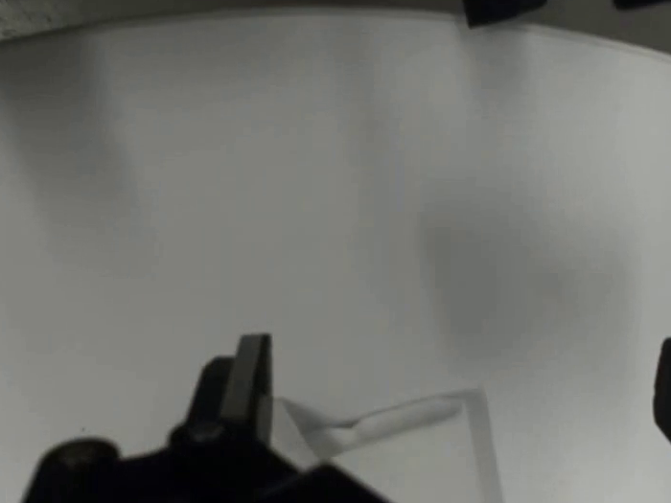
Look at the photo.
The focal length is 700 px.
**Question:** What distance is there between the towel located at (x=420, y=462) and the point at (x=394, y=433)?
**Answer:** 1.7 cm

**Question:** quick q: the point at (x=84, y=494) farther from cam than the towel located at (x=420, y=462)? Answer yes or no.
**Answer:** No

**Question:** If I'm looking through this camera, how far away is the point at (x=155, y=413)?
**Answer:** 26.6 cm

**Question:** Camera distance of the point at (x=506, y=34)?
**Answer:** 23.2 cm

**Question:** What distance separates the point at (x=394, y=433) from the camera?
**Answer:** 26.2 cm

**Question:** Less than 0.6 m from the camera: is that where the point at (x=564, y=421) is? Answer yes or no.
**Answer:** Yes

